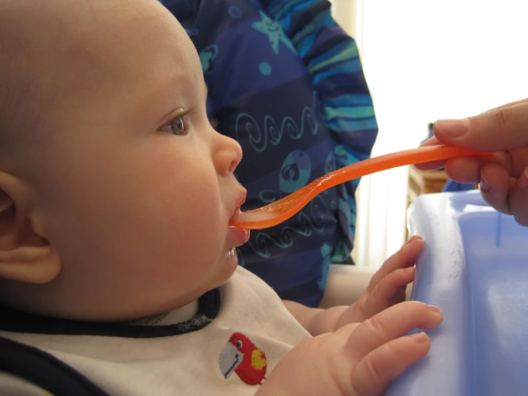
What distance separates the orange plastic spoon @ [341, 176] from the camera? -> 0.328m
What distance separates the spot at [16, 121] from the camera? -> 0.265m
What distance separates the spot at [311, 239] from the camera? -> 0.454m
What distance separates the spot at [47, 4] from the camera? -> 0.269m
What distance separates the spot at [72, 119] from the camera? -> 0.269m
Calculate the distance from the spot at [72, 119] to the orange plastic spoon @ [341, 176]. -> 0.122m
